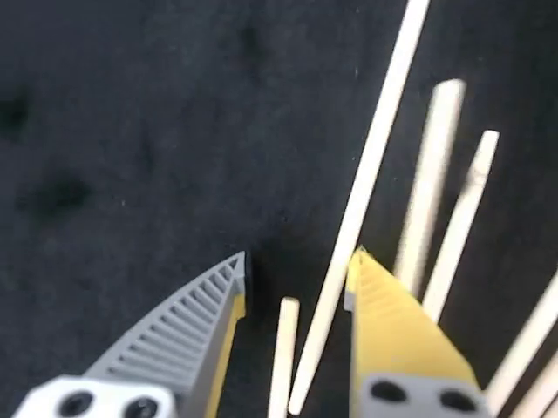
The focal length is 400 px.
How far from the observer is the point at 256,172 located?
0.14 m

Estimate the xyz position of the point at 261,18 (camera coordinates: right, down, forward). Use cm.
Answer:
(-0.3, -6.3, 13.6)

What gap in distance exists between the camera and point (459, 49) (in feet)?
0.42

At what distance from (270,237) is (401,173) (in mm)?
52

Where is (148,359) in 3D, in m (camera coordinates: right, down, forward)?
(-0.027, 0.034, 0.088)

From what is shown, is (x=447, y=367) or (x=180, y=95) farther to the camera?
(x=180, y=95)

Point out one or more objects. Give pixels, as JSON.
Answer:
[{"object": "long chopstick", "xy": [366, 192]}]

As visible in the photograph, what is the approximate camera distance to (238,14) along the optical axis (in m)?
0.14

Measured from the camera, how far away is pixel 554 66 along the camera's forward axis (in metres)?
0.13

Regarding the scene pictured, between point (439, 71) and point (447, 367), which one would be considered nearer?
point (447, 367)

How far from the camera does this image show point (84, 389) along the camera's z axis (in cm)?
7.6

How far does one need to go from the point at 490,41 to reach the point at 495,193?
1.95 inches

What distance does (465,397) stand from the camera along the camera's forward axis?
0.242 feet

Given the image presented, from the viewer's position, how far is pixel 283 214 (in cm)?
14.6

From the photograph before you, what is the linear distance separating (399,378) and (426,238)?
70 millimetres

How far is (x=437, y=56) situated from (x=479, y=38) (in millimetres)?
14

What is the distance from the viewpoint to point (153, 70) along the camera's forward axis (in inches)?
5.65
